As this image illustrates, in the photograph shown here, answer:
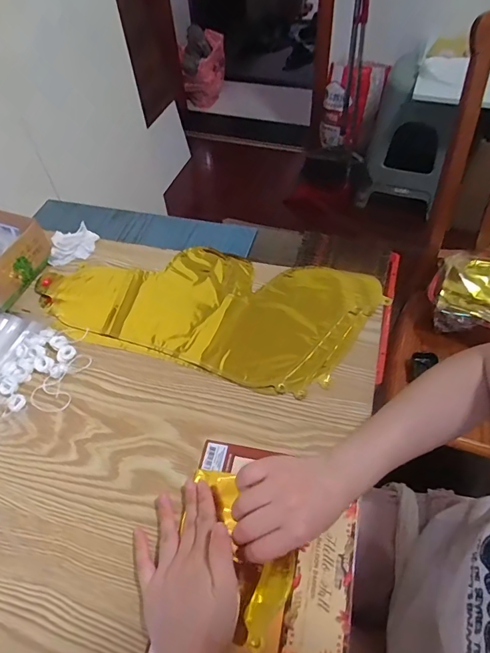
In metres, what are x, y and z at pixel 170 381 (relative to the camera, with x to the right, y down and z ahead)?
(-0.091, 0.068, 0.523)

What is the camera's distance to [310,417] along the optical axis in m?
0.484

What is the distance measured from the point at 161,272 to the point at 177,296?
0.171 feet

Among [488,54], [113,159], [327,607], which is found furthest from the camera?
[113,159]

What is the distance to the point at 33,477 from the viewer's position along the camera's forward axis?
1.498 ft

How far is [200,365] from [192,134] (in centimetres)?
239.6

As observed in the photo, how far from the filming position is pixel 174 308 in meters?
0.592

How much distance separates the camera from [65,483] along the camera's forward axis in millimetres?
450

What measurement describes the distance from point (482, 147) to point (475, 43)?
3.526 ft

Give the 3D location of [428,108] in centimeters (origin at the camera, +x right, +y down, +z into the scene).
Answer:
(74.5, -88.5, 172.9)

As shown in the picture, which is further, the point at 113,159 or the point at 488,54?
the point at 113,159

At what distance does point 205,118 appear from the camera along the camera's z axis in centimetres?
262.8

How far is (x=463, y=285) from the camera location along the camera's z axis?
38.78 inches

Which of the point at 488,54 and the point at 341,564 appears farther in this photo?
the point at 488,54

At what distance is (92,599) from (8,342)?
1.108 feet

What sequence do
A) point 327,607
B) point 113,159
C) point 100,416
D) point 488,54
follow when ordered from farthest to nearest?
point 113,159 > point 488,54 > point 100,416 > point 327,607

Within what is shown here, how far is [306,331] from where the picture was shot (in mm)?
573

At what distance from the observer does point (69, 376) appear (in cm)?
53.2

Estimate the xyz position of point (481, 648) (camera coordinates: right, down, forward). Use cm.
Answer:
(16.1, 22.0, 29.0)

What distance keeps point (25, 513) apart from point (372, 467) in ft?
1.154

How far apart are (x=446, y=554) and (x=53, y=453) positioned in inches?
18.17

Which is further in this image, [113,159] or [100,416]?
[113,159]

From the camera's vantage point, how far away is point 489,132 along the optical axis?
5.495 feet
